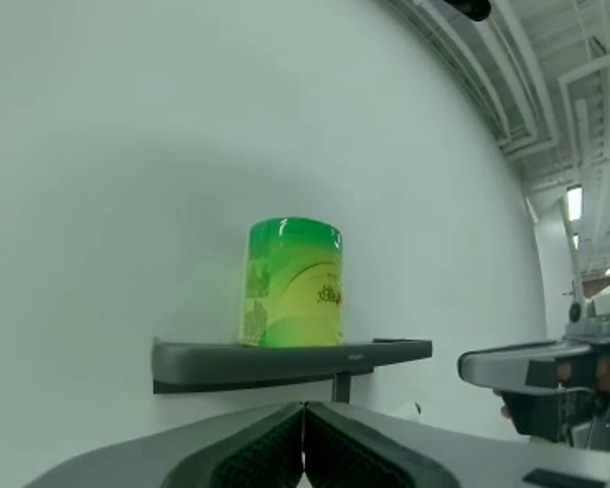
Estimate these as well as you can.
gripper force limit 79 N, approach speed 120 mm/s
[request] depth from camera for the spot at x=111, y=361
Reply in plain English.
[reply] About 15.8 cm.
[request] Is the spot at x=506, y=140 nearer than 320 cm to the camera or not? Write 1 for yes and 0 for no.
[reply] 1
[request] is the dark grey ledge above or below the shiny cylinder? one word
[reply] Below
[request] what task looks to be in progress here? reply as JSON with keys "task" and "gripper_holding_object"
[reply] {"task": "reaching toward a green and yellow cylindrical item, likely to pick it up", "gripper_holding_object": false}
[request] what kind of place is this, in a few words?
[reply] Indoor workspace with pale walls
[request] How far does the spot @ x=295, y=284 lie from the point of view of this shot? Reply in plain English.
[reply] Roughly 18.3 cm from the viewpoint.
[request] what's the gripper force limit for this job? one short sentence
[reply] The gripper force limit is 79 N.
